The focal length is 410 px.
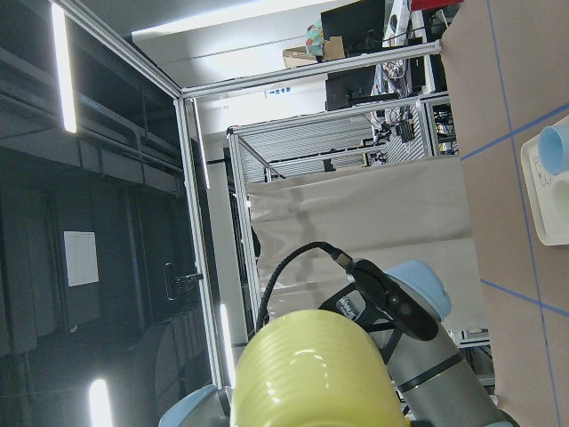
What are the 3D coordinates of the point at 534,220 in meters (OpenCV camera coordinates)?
(0.536, 0.017, 0.884)

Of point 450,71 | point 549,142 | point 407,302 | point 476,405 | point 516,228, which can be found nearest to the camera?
point 407,302

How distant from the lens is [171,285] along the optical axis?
4.518 ft

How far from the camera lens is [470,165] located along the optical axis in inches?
49.69

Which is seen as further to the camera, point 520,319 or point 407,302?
point 520,319

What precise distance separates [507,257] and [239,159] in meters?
1.357

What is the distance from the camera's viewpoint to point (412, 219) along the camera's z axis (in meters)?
1.928

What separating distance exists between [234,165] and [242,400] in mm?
1907

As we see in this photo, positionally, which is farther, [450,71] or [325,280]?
[325,280]

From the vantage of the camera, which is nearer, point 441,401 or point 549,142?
point 441,401

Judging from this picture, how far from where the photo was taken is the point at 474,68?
3.683ft

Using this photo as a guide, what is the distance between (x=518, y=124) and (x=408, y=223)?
1045mm

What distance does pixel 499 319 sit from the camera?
1219 mm

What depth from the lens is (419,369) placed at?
44.2 cm

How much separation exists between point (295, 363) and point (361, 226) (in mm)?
1771

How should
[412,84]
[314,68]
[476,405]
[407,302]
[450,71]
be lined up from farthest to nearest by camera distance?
[412,84] > [314,68] > [450,71] > [476,405] > [407,302]

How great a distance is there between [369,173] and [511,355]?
1.012 m

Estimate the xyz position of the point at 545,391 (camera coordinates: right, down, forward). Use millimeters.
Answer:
(623, 431, 980)

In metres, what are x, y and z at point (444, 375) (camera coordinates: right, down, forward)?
(0.168, 0.174, 0.436)

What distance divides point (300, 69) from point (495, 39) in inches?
24.93

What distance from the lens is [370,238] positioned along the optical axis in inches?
77.00

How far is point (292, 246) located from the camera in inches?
78.99

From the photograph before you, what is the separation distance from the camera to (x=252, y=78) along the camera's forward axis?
4.709 ft
